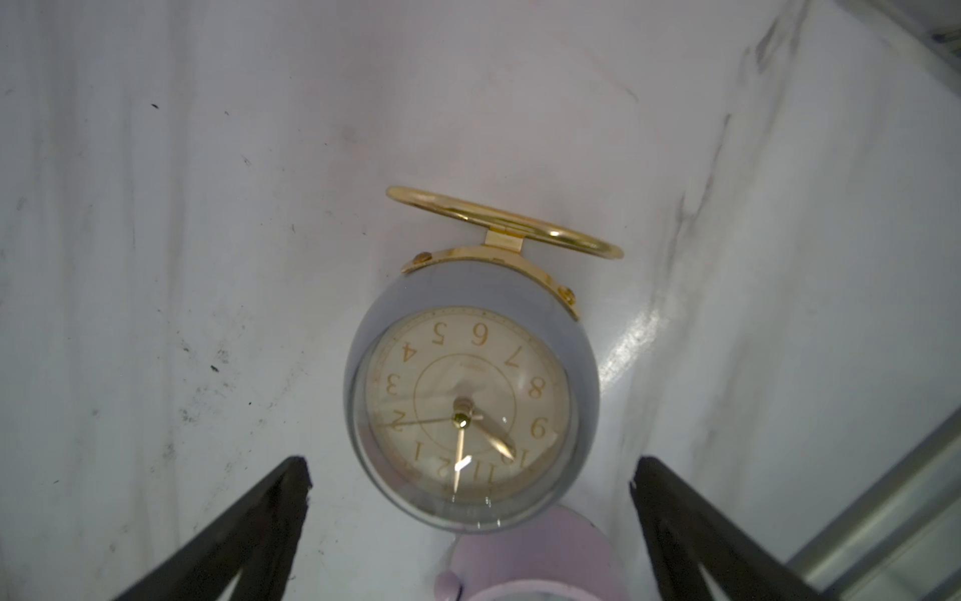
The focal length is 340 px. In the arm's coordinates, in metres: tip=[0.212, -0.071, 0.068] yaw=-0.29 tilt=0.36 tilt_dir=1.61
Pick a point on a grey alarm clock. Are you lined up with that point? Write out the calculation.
Grey alarm clock: at (468, 396)
Going straight down, the gripper lands at: (476, 452)
Gap right in the picture ≈ -0.003 m
Gap up in the picture ≈ 0.017 m
Picture right, in the arm's axes = (cos(yaw), sin(yaw)) = (cos(-0.29), sin(-0.29)) = (0.958, -0.286)
Picture up, in the arm's axes = (-sin(yaw), cos(yaw)) = (0.286, 0.958)
Move = gap right * picture right + gap up * picture up = -0.003 * (0.958, -0.286) + 0.017 * (0.286, 0.958) = (0.002, 0.017) m
Target = tip + move = (0.212, -0.071) + (0.002, 0.017) = (0.214, -0.054) m
Length of the move = sqrt(0.002^2 + 0.017^2) = 0.017 m
Lined up (within 0.02 m)? 0.017 < 0.02, so yes
